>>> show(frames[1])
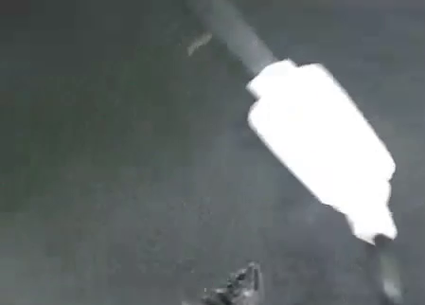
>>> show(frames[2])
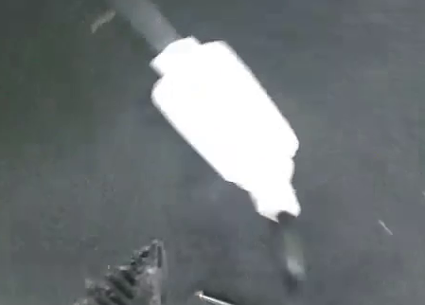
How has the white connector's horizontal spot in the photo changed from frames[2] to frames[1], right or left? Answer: right
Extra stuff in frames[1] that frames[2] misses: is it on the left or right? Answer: left
